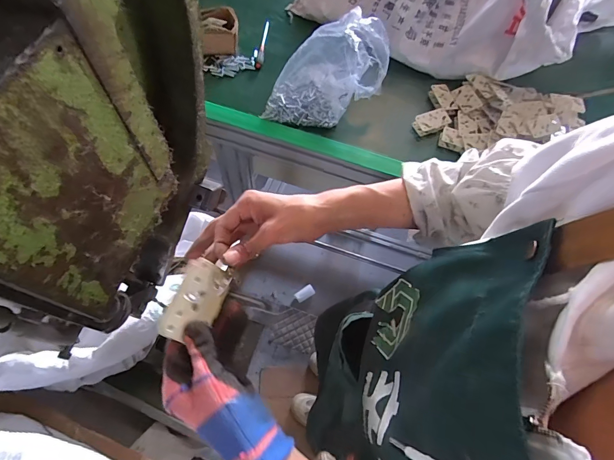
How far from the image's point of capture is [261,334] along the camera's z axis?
1.35m

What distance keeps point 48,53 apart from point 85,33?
0.02m

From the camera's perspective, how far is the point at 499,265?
0.778ft

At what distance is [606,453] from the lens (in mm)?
169

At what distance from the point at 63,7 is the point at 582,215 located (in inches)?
10.44

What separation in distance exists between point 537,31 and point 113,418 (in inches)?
63.20

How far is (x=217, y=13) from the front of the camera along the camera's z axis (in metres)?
0.81

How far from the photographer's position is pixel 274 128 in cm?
74.5

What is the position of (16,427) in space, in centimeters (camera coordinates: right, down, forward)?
(-34.8, 23.8, 41.4)

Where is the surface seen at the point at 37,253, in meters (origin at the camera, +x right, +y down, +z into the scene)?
(-0.103, 0.009, 0.132)

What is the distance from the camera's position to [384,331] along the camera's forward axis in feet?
1.17

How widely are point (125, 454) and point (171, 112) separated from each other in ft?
1.52

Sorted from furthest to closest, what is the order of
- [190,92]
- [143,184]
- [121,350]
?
[121,350], [190,92], [143,184]

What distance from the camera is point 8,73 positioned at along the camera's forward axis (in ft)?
0.34

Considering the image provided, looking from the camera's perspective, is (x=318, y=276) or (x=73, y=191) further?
(x=318, y=276)

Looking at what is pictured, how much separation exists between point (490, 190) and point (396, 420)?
0.23 meters

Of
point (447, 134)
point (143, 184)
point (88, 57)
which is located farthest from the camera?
point (447, 134)

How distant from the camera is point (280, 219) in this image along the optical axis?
350mm

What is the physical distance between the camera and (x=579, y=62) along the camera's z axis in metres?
1.04

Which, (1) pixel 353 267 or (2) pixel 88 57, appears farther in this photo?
(1) pixel 353 267

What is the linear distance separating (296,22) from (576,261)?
0.95 meters

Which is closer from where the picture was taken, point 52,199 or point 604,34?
point 52,199

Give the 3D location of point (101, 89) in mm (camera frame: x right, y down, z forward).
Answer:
(-82, -57, 139)
